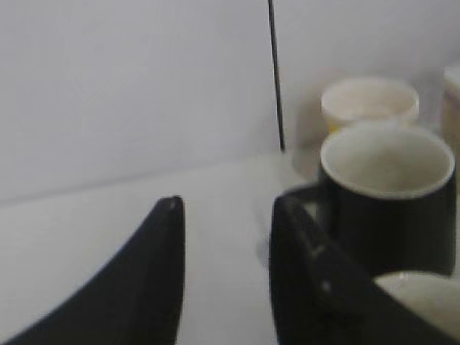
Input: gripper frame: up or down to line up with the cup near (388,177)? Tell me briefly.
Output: Move down.
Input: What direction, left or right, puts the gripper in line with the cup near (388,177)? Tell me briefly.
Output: Pretty sure it's right.
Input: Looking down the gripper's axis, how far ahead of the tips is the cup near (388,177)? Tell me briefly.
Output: Roughly 22.0 centimetres ahead of the tips.
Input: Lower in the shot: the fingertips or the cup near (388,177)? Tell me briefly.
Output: The fingertips are lower in the shot.
